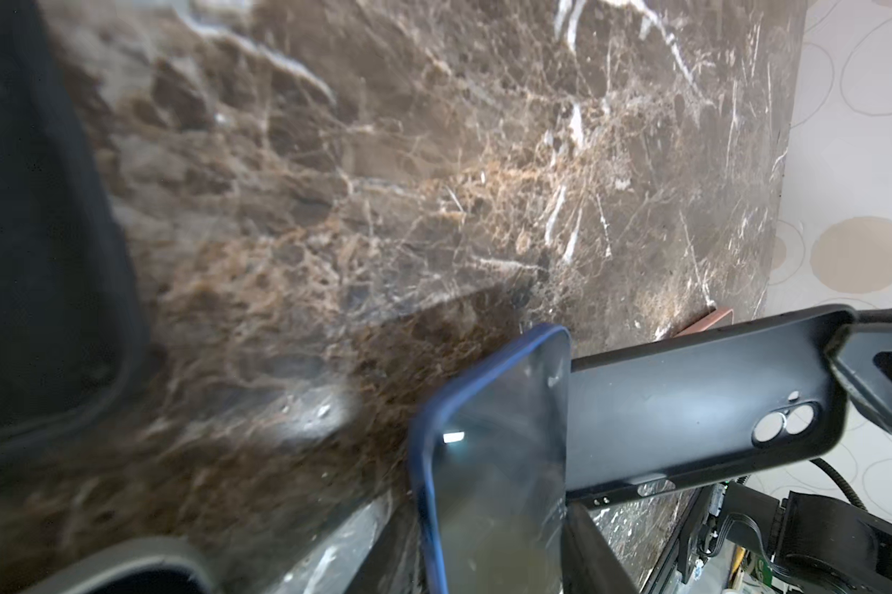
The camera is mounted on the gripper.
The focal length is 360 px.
### What's the straight-line gap from fingertip to the phone at (497, 474), in centimeters? Number only.
1.9

